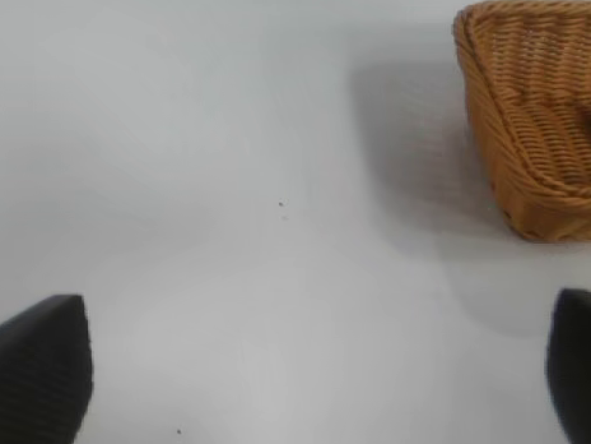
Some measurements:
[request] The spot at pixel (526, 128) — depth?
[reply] approximately 50.7 cm
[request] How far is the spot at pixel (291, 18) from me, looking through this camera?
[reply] approximately 59.8 cm
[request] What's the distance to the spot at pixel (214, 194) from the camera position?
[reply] approximately 47.4 cm
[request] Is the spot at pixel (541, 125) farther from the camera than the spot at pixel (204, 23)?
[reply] no
